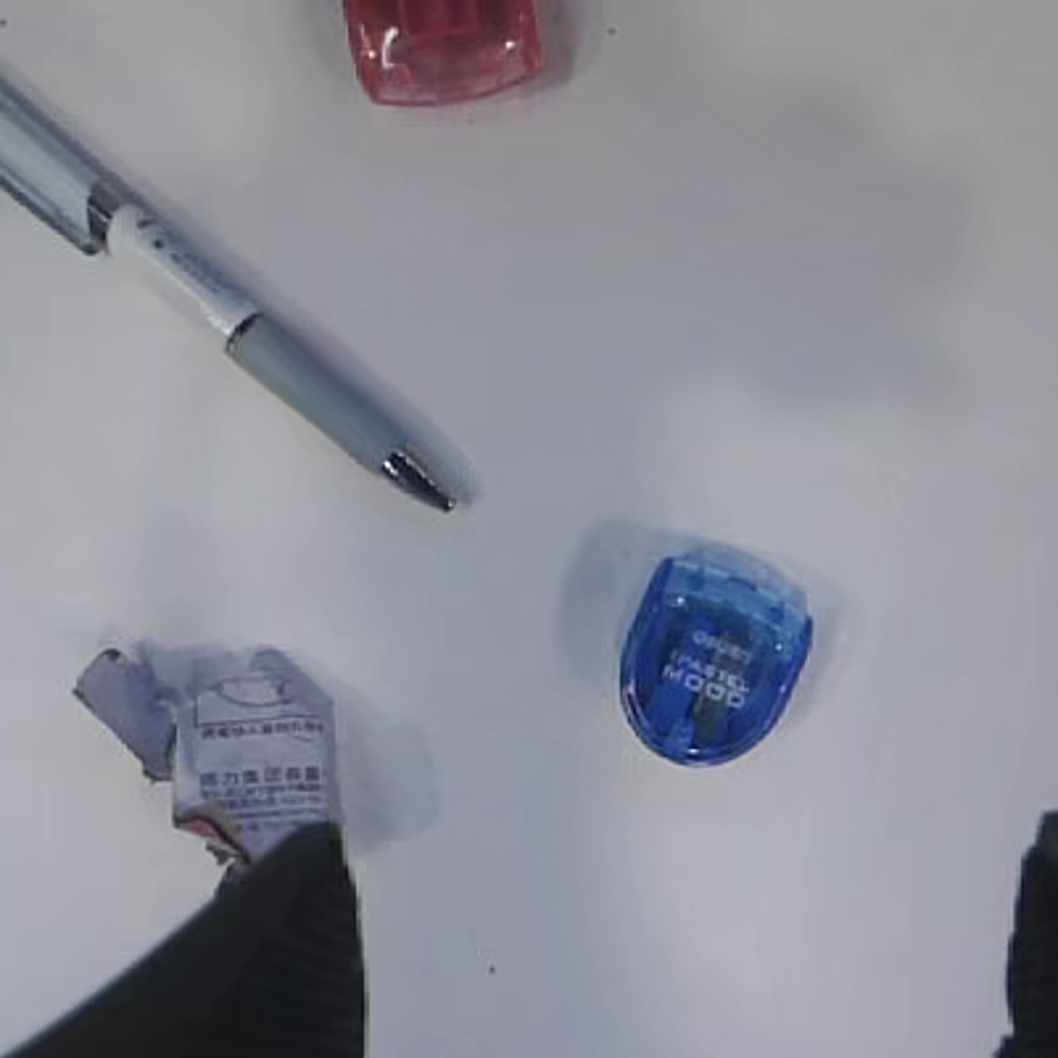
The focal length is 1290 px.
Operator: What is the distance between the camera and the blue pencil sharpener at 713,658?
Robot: In this image, the depth of the blue pencil sharpener at 713,658 is roughly 26.7 centimetres.
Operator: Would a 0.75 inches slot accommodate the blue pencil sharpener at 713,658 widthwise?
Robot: no
